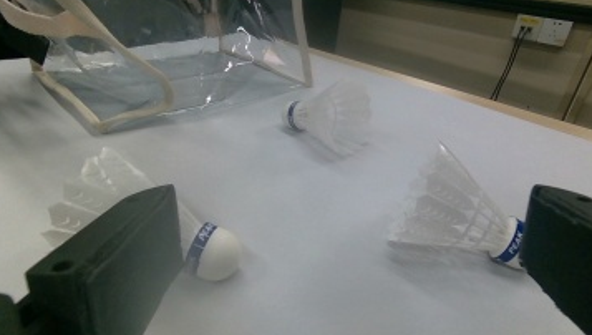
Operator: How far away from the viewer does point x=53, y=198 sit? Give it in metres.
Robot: About 0.237 m from the camera.
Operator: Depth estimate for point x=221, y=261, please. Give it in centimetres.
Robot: Its depth is about 17.3 cm.
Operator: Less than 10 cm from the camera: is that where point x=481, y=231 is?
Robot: nope
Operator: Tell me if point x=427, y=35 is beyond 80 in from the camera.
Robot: nope
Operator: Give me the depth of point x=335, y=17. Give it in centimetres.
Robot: That's 137.4 cm.
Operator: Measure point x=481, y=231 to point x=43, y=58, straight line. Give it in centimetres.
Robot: 37.9 cm or so.
